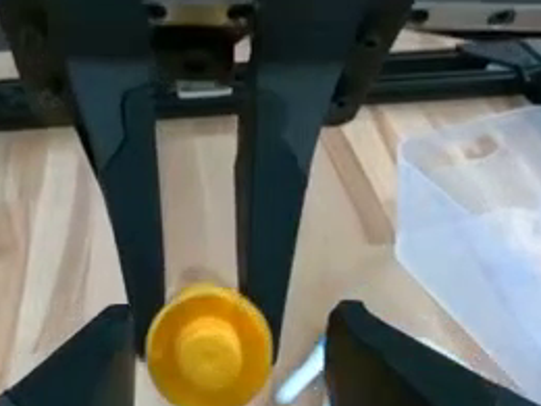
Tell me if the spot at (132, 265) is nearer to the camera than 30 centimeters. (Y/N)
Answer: Y.
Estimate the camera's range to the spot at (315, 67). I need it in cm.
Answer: 13.7 centimeters.
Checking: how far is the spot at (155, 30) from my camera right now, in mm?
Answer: 165 millimeters.
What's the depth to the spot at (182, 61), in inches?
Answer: 7.0 inches.
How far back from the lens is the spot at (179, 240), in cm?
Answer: 48.7 centimeters.
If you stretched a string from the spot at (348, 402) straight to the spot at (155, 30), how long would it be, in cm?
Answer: 10.4 centimeters.
